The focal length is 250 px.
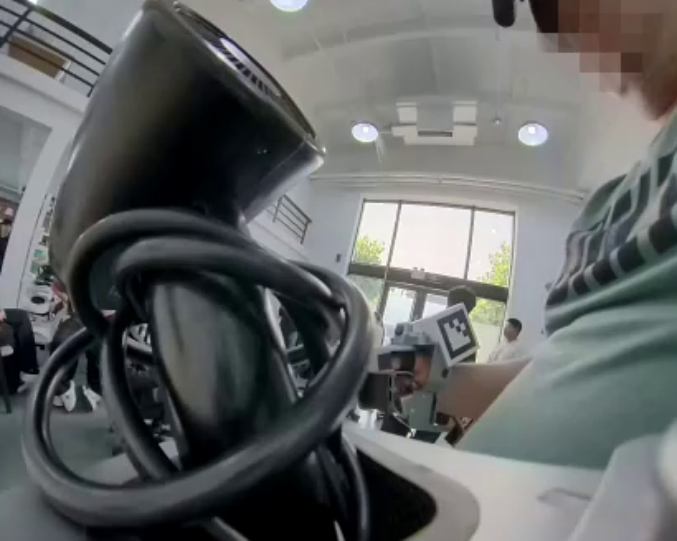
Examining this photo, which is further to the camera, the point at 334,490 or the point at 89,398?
the point at 89,398

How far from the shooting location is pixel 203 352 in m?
0.068

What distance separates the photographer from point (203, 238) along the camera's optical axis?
0.068 meters

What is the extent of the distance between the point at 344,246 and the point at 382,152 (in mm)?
2293

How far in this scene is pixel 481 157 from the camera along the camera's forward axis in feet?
16.516

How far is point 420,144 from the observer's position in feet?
17.443

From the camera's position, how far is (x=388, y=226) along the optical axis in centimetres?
606.5

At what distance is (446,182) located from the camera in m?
5.417

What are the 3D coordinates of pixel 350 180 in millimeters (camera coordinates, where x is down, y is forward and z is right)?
(-2192, 6164, 343)

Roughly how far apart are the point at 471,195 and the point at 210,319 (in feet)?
20.583

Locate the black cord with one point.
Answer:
(238, 436)

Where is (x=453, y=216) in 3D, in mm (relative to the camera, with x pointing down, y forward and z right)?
(-1224, 5675, 2582)

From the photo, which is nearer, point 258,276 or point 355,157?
point 258,276

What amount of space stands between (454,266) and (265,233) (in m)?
4.017

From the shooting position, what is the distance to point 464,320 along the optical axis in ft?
1.088

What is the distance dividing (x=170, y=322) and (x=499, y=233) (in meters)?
6.438

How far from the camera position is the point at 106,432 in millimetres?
985

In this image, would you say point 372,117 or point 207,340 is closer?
point 207,340
